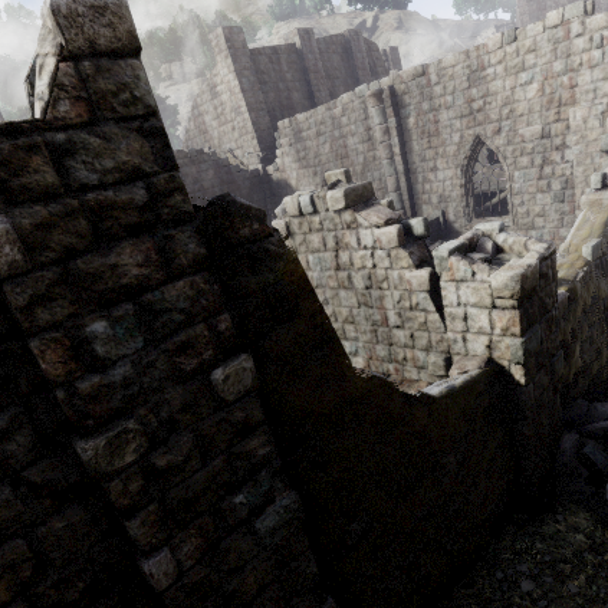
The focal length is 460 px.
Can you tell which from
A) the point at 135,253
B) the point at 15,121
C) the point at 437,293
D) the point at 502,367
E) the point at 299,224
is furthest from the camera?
the point at 299,224

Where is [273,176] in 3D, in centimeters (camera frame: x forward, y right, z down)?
(2649, -150, -698)

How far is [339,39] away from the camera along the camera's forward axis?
3034 cm

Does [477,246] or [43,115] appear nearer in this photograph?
[43,115]

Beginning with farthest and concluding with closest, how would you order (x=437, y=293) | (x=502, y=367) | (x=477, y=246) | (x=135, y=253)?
(x=437, y=293) → (x=477, y=246) → (x=502, y=367) → (x=135, y=253)

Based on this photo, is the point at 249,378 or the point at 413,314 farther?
the point at 413,314

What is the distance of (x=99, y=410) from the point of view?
10.6 feet

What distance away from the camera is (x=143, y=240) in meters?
3.37

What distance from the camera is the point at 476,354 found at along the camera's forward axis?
286 inches

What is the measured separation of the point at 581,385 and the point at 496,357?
3.45m

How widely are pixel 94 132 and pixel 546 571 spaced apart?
7809 millimetres

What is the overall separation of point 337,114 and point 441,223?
701 centimetres

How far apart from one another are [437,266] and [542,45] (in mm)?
10865

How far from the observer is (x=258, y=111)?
26.5 metres

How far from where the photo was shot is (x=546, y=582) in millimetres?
6135

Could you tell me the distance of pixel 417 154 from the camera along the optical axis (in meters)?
18.6

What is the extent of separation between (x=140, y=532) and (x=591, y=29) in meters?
16.1

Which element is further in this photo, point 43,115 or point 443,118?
point 443,118

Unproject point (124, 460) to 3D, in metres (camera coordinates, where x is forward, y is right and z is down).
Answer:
(3.29, -1.23, 1.10)

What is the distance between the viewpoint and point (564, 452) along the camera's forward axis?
25.6 ft

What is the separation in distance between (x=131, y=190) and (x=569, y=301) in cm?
825

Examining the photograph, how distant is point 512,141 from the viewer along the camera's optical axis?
15368 millimetres

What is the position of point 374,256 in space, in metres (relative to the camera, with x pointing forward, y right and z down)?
(8.83, 1.39, -0.89)
